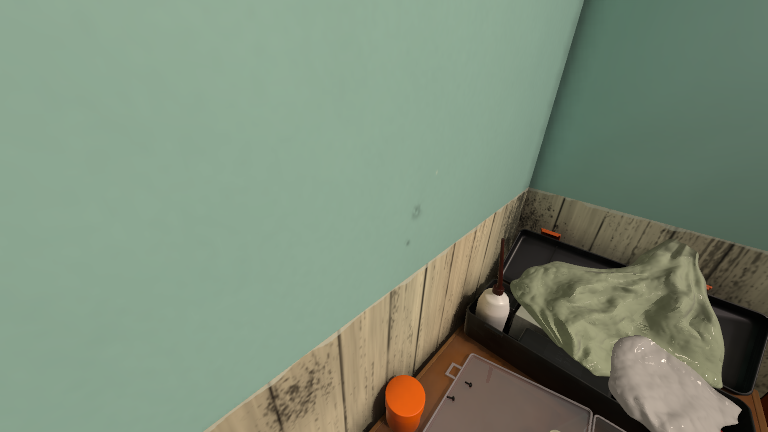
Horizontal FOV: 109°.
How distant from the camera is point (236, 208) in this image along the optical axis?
0.149m

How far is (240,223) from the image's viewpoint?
15.3 centimetres

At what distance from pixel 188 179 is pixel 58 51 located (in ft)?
0.181

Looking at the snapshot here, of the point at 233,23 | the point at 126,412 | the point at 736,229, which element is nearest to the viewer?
the point at 233,23

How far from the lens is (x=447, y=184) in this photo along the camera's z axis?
12.45 inches

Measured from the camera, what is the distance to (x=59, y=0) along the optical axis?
8.6 cm

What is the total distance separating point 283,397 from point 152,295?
0.506 ft

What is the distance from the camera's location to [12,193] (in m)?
0.092

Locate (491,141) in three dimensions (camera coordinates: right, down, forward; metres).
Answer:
(0.143, -0.099, 0.365)

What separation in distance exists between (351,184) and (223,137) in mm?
91

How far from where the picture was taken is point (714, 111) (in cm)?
38.7

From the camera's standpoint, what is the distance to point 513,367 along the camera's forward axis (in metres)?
0.456

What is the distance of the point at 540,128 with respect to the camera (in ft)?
1.663

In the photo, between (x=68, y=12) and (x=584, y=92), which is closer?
(x=68, y=12)

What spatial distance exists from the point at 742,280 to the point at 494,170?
0.419 m

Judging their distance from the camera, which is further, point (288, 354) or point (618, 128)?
point (618, 128)

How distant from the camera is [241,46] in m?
0.125

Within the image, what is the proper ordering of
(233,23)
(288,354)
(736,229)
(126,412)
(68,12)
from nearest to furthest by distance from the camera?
(68,12), (233,23), (126,412), (288,354), (736,229)

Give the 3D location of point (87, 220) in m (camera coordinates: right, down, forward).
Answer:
(-0.116, 0.002, 0.108)

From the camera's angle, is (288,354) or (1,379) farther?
(288,354)

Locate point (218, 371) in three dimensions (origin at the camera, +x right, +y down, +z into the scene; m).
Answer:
(-0.106, 0.100, 0.176)

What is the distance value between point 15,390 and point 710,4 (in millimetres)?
717

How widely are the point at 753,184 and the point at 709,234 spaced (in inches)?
3.39
